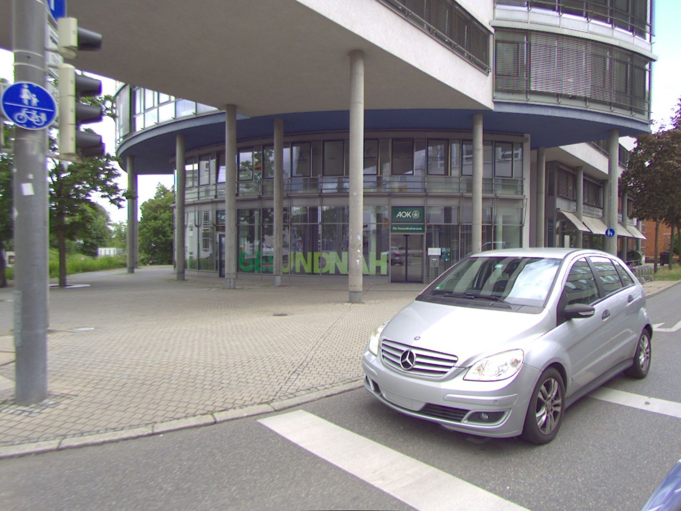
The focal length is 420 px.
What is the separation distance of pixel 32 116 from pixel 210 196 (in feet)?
63.7

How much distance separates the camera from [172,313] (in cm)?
948

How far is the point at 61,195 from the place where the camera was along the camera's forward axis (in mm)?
17321

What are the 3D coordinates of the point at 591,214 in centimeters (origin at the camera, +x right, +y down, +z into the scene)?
(1863, -293, 3073)

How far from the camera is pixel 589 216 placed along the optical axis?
29506 millimetres

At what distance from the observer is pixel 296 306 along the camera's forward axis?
421 inches

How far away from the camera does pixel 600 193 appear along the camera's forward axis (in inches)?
1319

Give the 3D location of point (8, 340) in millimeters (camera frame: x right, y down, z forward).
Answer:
(-4697, 1163, 6143)

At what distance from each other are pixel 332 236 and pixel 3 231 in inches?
511

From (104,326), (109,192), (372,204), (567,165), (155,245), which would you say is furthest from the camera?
(155,245)

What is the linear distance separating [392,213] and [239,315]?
1170 cm

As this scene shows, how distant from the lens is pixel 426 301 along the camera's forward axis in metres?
4.54

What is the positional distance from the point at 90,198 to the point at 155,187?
27126mm

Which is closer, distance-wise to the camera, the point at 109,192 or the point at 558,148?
the point at 109,192

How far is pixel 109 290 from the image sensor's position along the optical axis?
1517 cm

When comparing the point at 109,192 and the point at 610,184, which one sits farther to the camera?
the point at 610,184

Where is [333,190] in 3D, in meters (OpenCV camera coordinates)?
(-0.30, -2.94, 19.82)

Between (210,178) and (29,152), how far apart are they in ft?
26.8

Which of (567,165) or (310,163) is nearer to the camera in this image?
(310,163)

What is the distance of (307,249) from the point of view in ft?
68.7

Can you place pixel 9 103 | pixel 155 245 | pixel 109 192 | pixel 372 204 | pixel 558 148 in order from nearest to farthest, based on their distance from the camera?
pixel 9 103 < pixel 109 192 < pixel 372 204 < pixel 558 148 < pixel 155 245

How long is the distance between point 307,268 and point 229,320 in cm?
1205

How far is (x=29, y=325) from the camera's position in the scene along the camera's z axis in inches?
261
